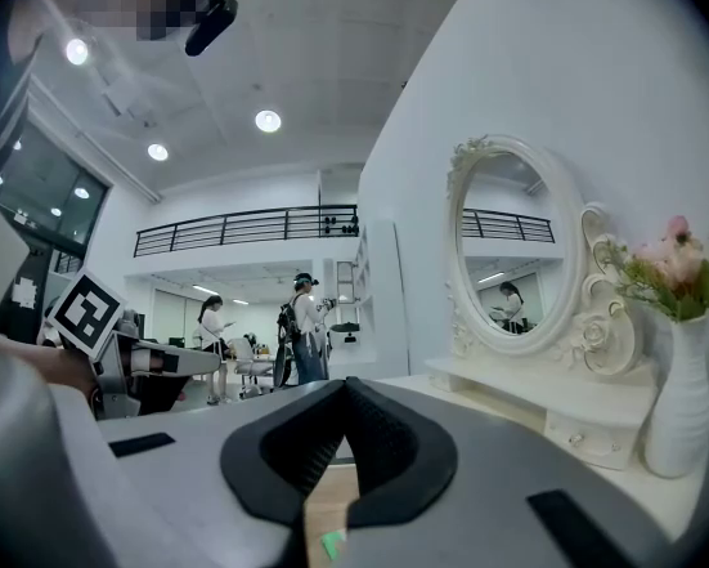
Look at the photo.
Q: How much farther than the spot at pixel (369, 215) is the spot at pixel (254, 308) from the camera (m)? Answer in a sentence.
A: The additional distance from the camera to the spot at pixel (254, 308), beyond the spot at pixel (369, 215), is 2.06 meters.
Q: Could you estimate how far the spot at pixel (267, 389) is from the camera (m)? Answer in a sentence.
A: The spot at pixel (267, 389) is at a depth of 2.65 meters.
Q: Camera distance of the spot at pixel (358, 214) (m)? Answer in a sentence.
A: The camera sees the spot at pixel (358, 214) at a depth of 3.95 meters.
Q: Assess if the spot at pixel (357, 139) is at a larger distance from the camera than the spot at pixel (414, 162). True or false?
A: True.
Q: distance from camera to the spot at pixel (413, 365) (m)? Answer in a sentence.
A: The spot at pixel (413, 365) appears at a camera distance of 1.29 meters.
